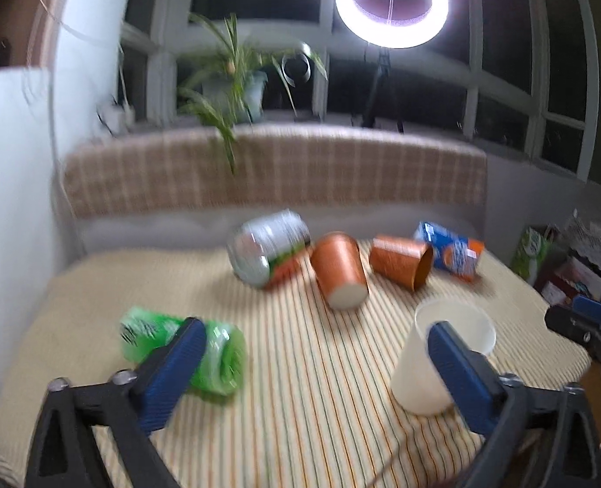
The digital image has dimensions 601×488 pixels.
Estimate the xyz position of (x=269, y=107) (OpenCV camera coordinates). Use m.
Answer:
(-0.142, -0.608, 1.088)

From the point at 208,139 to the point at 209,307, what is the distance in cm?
27.2

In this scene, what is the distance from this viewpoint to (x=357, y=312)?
331 millimetres

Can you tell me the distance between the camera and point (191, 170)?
1.402 ft

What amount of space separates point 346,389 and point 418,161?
44.2 cm

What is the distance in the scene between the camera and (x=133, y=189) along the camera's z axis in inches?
16.50

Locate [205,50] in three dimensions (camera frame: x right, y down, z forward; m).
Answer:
(-0.412, -0.815, 0.871)

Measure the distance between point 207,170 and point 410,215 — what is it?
0.42m

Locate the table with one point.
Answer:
(296,406)

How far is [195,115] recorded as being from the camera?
0.34m

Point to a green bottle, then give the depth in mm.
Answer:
(217, 354), 193 mm

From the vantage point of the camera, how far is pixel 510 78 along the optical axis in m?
1.06

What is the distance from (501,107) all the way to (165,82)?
6.103 feet

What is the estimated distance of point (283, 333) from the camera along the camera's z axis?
0.970 feet

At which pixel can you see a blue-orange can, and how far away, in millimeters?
(453, 249), 385 millimeters

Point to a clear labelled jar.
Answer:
[269,249]

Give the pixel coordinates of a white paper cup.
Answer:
[427, 363]

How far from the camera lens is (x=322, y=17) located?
2.839 feet

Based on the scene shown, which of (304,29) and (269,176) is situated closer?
(269,176)

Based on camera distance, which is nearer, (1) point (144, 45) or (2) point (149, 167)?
(2) point (149, 167)

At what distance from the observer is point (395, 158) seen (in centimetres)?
47.5

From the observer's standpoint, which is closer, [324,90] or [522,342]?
[522,342]
